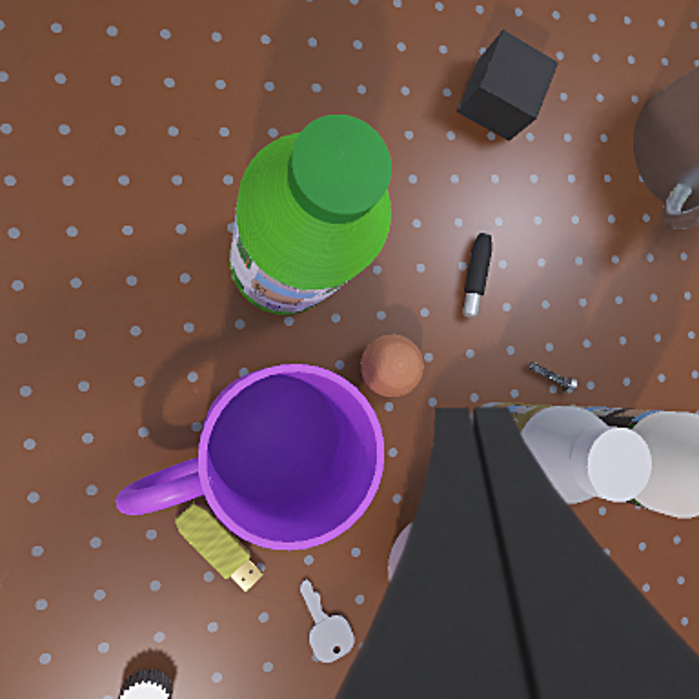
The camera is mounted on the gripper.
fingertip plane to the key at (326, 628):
0.160 meters.
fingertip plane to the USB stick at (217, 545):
0.162 meters.
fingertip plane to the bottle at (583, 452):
0.128 meters.
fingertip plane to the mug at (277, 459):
0.194 meters.
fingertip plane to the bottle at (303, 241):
0.116 meters.
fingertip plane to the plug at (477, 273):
0.261 meters.
